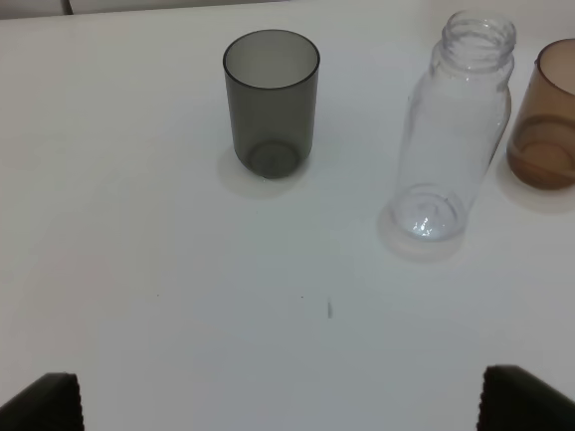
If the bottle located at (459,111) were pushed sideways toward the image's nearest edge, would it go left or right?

right

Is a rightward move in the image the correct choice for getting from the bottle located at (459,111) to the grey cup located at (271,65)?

no

